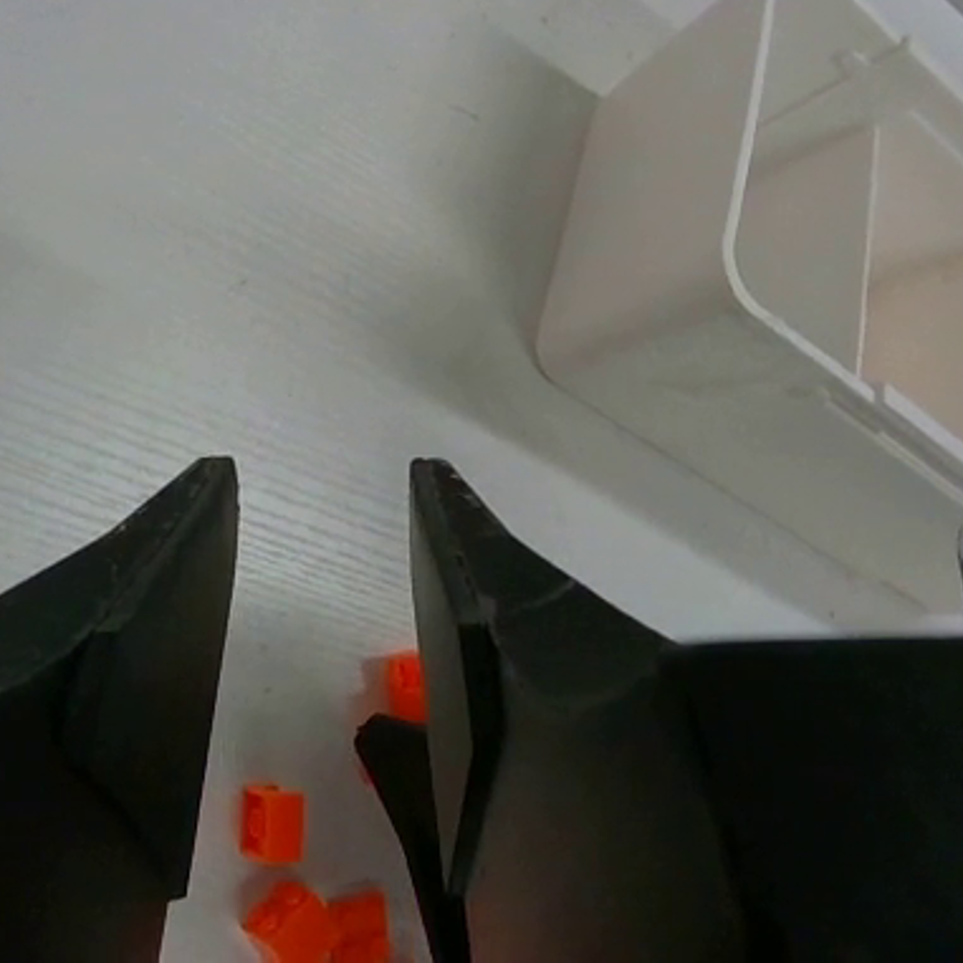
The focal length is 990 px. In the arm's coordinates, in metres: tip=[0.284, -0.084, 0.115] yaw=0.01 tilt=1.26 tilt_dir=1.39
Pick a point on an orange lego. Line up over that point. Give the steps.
Orange lego: at (271, 812)
Where the gripper would land: (111, 564)
Error right in the picture ≈ 0.039 m
Error up in the picture ≈ -0.057 m
Picture right, in the arm's axes = (cos(yaw), sin(yaw)) = (cos(0.01), sin(0.01)) = (1.000, 0.010)
Picture up, in the arm's axes = (-sin(yaw), cos(yaw)) = (-0.010, 1.000)
Move = error right × picture right + error up × picture up = 0.039 × (1.000, 0.010) + (-0.057) × (-0.010, 1.000) = (0.040, -0.057) m
Goal = tip + move = (0.284, -0.084) + (0.040, -0.057) = (0.324, -0.141) m
Length of the move = √(0.040² + (-0.057)²) = 0.070 m
Already lined up (within 0.02 m)? 0.070 ≥ 0.02, so no
